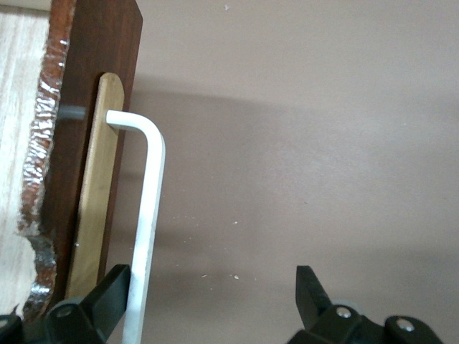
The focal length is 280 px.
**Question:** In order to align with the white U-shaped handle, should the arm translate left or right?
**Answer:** left

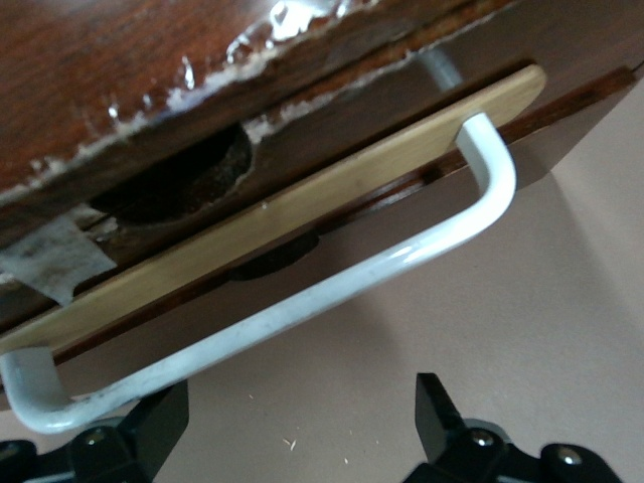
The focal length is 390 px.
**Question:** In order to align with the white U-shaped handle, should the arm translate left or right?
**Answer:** left

